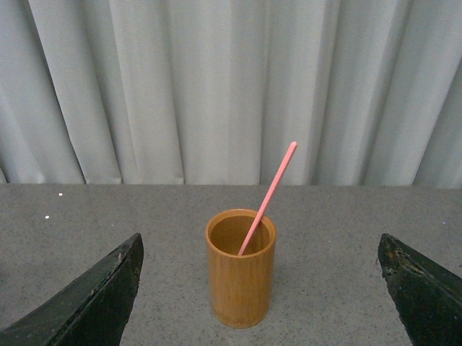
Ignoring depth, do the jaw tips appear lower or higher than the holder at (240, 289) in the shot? higher
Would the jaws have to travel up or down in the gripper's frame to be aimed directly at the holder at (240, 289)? down
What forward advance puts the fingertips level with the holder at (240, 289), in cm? 13.6
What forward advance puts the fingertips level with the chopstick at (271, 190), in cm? 20.5
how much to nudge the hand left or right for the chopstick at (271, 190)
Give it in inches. right: 1.5
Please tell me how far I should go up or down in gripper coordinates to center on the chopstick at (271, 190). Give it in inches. down: 4.4
